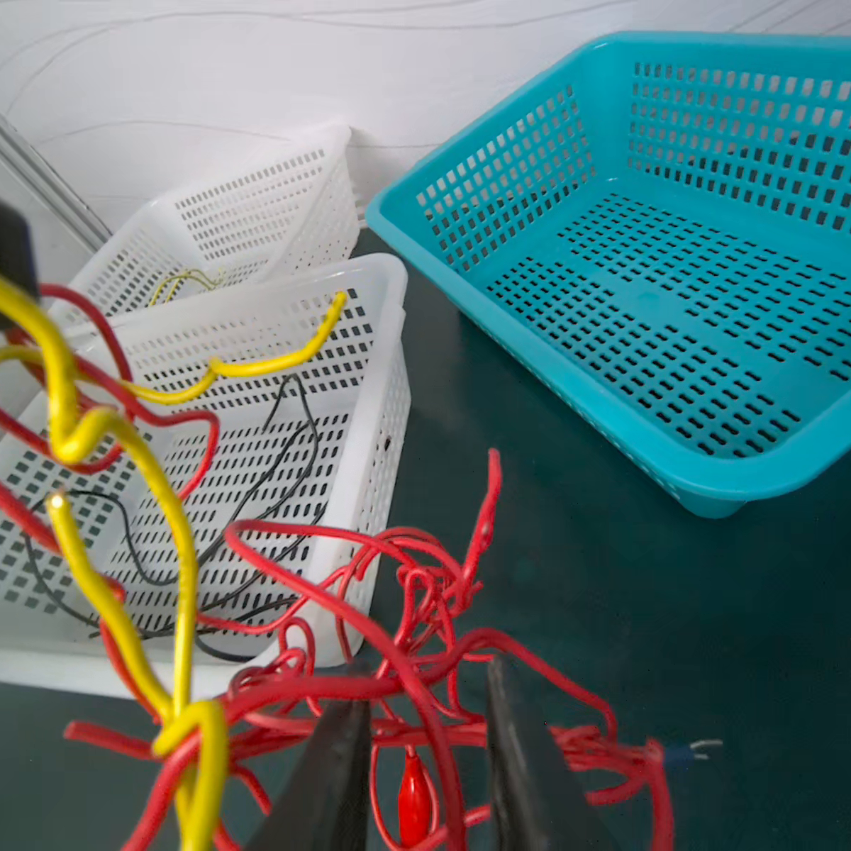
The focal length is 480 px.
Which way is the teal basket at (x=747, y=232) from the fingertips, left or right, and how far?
right by 25.0cm
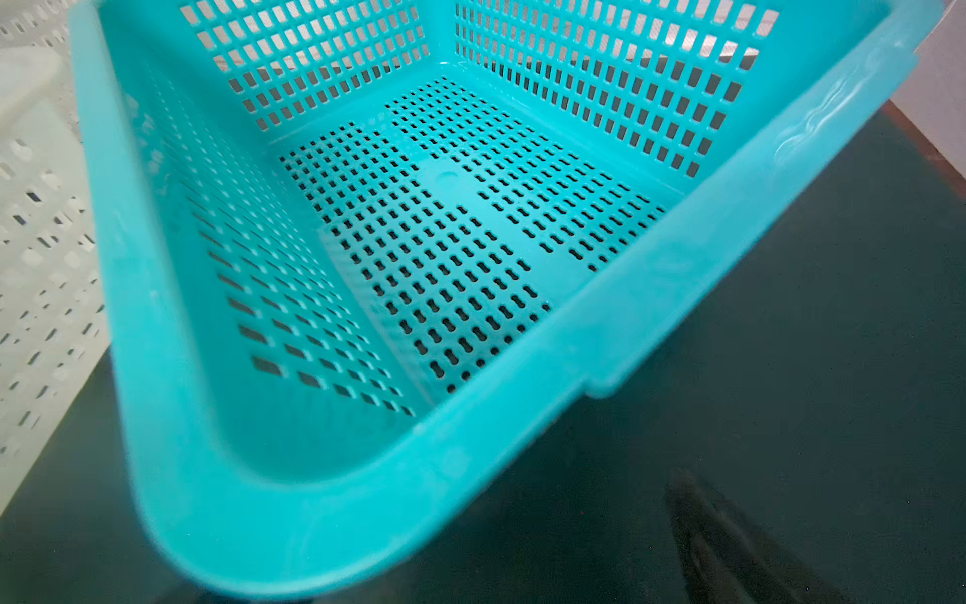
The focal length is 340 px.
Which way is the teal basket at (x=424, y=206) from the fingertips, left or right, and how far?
left by 5.1cm
